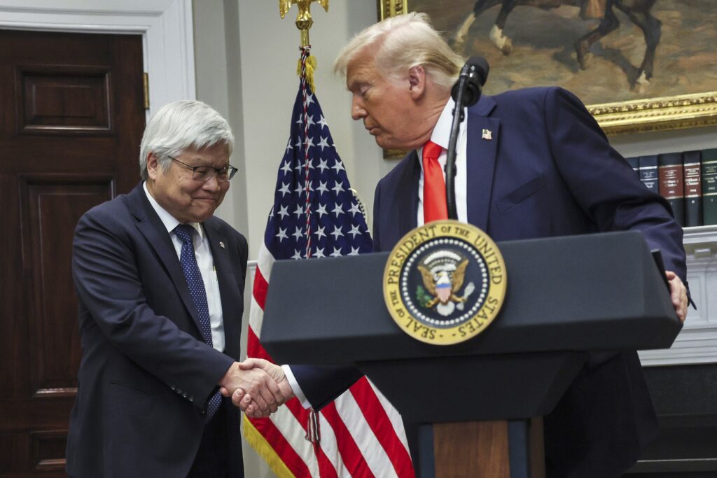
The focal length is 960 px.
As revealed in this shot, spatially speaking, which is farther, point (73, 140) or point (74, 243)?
point (73, 140)

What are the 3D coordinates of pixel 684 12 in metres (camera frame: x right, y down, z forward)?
(1.63, -1.14, 4.82)

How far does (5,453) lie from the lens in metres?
4.87

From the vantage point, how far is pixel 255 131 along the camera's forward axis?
529 centimetres

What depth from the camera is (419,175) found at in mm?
2107

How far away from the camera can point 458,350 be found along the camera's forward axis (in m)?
1.23

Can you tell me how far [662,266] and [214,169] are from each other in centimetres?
191

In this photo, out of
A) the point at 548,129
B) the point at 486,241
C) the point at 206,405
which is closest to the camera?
the point at 486,241

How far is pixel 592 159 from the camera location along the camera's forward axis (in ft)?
6.16

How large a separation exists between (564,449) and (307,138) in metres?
3.12

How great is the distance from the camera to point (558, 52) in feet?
16.4

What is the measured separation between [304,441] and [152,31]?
8.02 feet

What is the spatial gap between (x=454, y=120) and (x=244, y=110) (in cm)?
401

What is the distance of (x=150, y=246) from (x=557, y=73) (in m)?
2.84

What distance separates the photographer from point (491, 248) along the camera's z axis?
3.98 ft

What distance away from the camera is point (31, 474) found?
4.89 metres

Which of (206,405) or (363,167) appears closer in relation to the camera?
(206,405)

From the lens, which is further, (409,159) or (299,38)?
(299,38)

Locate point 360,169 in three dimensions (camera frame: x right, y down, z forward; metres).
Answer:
(0.01, -0.38, 5.23)

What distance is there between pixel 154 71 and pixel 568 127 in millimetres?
3739

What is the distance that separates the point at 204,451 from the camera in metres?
2.80

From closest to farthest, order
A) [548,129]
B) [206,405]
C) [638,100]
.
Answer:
1. [548,129]
2. [206,405]
3. [638,100]

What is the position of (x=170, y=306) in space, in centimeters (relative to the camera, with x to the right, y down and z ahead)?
(-55, 20, 280)
